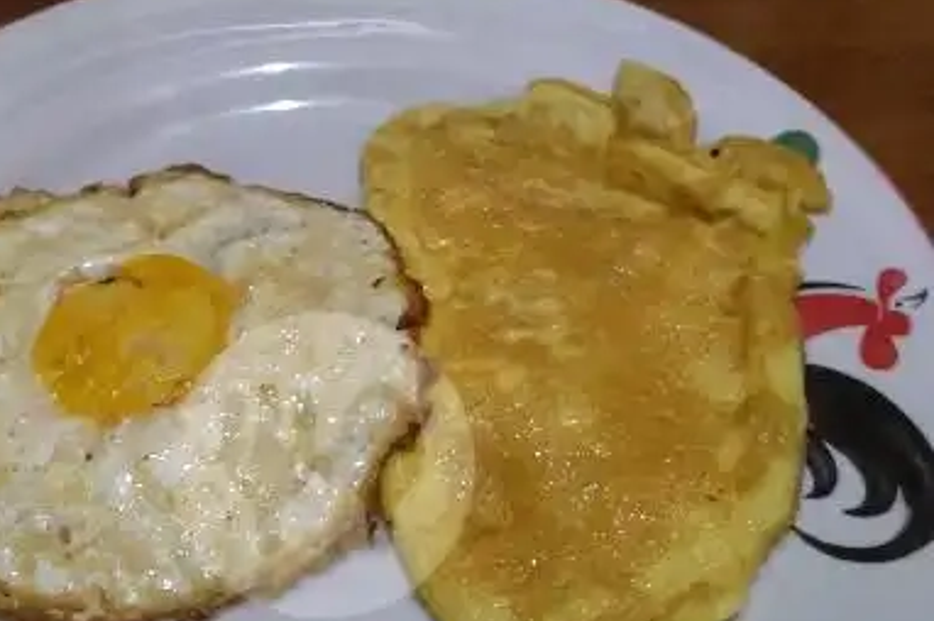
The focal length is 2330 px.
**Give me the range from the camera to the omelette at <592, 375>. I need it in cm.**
Approximately 43.1 centimeters.

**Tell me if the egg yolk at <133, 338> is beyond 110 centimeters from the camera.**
No.

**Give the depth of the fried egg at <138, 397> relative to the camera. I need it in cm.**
Approximately 42.7 centimeters.

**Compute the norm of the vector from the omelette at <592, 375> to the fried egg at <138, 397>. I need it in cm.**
Approximately 8.4 centimeters.

